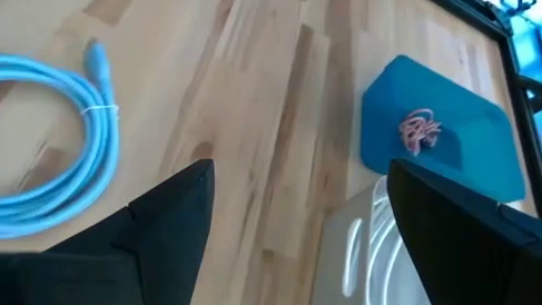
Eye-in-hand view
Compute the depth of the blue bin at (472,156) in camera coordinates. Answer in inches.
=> 18.2
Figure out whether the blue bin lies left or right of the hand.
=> right
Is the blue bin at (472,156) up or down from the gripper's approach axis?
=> down
